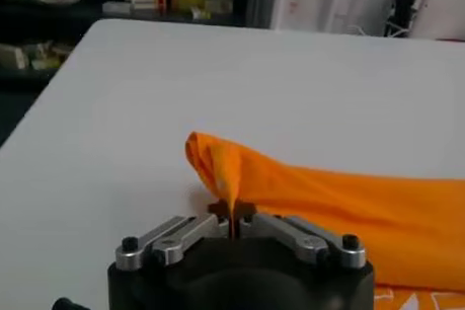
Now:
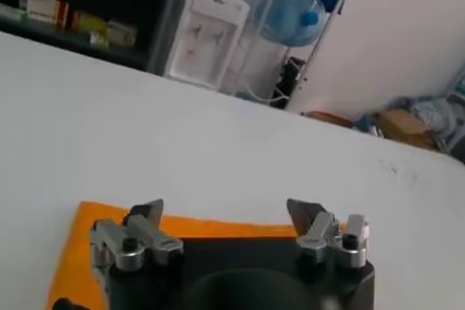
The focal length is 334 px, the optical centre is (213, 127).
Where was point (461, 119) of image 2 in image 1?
out of view
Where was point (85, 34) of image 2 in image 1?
[187, 12]
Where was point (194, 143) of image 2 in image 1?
[381, 91]
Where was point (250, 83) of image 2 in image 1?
[361, 24]
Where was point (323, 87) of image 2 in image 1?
[447, 9]
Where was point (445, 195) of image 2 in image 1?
out of view
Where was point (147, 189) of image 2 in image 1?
[367, 142]
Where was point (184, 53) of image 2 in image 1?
[288, 7]
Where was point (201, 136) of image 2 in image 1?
[383, 83]
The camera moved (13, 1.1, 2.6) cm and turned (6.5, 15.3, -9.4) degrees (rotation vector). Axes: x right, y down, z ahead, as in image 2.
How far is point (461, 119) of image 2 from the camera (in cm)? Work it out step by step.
Same point in image 1: out of view, so can't triangulate
Estimated depth ≈ 240.6 cm
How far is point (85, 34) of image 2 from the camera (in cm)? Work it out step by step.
Same point in image 1: (187, 12)
Lens distortion: small
Corrected for the turn = (187, 12) rotated by (-6.5, -15.3, 9.4) degrees = (113, 38)
Disparity in x = 113 - 85 = 28 px
Pixels from centre = 113 - 213 = -100 px
Depth = (focal length · move right - pixels from centre · move ahead) / disparity = (334 · 13 - (-100) · 2.6) / 28 = (4342 - (-260)) / 28 = 4602 / 28 = 164.4 cm
